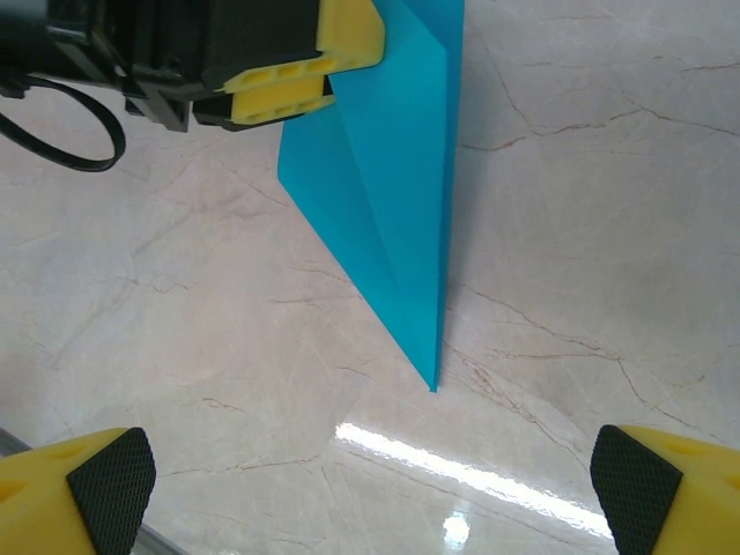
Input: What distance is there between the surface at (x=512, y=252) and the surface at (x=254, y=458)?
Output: Somewhere around 0.17 m.
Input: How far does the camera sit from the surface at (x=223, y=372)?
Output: The depth is 0.25 m.
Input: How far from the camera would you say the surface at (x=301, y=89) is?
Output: I'd say 0.19 m.
